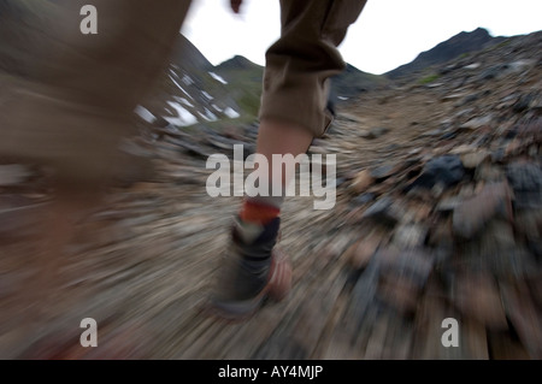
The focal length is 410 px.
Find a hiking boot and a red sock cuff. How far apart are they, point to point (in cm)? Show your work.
Hiking boot: at (251, 271), depth: about 96.2 cm
Red sock cuff: at (258, 212), depth: about 95.0 cm
Difference in the image plane: about 13.9 cm
Depth difference = 96.2 - 95.0 = 1.2 cm
Distance = sqrt(difference in the image plane^2 + depth difference^2) = sqrt(13.9^2 + 1.2^2) = 14.0 cm
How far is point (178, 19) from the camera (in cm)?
69.9
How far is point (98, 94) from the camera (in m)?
0.69
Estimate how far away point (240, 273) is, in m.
0.96
